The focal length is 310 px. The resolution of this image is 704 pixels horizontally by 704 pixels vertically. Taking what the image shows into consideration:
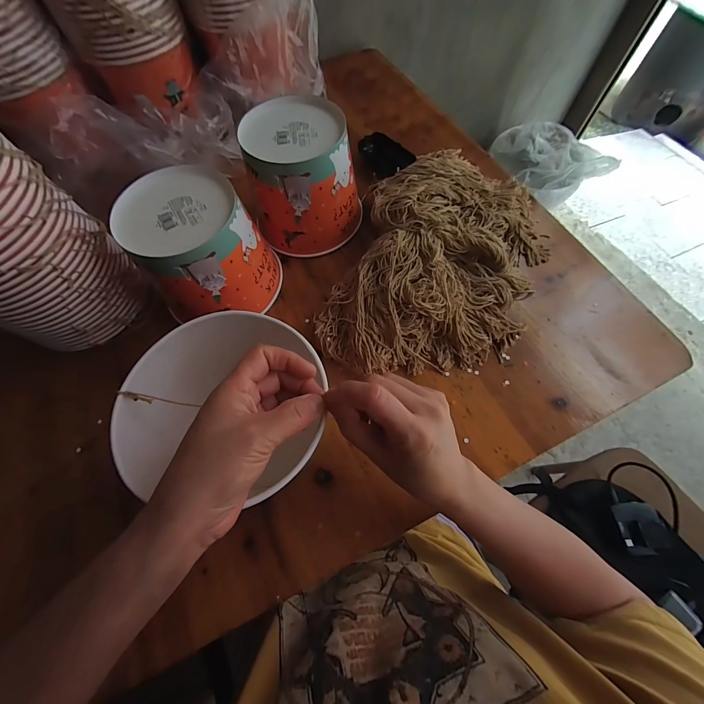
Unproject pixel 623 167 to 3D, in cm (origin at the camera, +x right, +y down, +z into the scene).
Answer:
(132.1, -89.6, 148.6)

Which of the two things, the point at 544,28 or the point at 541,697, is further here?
the point at 544,28

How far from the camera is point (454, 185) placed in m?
0.415

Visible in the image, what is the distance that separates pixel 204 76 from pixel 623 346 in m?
0.712

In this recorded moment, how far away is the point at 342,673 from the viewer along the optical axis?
219 millimetres

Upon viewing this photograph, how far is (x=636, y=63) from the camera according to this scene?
1736mm

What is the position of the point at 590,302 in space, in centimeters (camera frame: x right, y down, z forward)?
(32.0, -6.7, 41.0)

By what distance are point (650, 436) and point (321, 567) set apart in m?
1.205

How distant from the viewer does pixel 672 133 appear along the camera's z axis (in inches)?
68.08

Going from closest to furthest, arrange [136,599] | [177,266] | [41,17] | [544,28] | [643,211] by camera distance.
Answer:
[136,599]
[177,266]
[41,17]
[544,28]
[643,211]

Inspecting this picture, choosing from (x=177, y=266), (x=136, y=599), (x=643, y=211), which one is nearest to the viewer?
(x=136, y=599)

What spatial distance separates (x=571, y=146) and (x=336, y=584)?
1.221 metres

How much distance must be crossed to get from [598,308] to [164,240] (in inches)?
20.81

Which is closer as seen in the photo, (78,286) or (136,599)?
(136,599)

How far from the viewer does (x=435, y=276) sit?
35.7cm

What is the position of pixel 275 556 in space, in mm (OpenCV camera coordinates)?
(-79, 212, 316)

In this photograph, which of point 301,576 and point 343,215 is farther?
point 343,215

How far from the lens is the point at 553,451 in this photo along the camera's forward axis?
1012 millimetres

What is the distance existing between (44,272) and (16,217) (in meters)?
0.053

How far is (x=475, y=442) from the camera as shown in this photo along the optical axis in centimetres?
34.9

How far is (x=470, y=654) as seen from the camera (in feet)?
0.698

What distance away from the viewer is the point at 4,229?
0.270m

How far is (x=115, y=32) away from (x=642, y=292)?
162.5 cm
